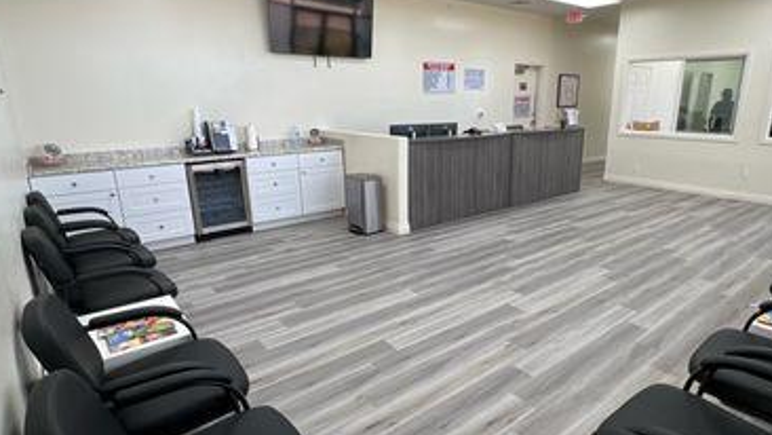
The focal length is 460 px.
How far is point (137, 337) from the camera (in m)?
1.95
